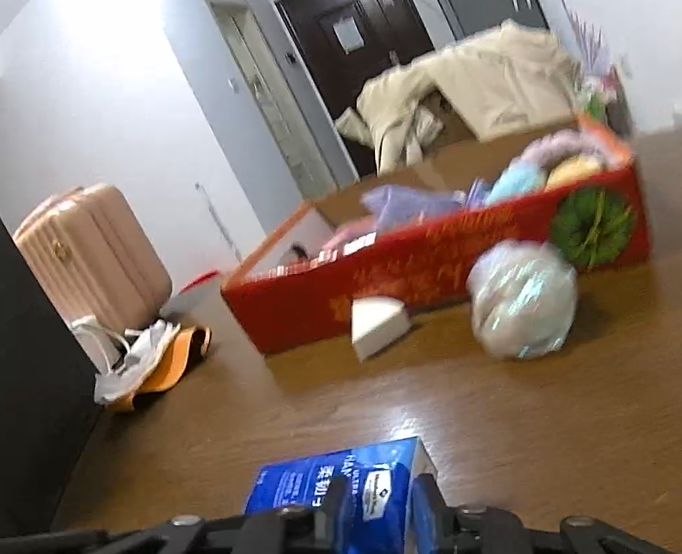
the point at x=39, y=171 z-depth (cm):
308
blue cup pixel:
not found
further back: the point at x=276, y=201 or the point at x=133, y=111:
point at x=276, y=201
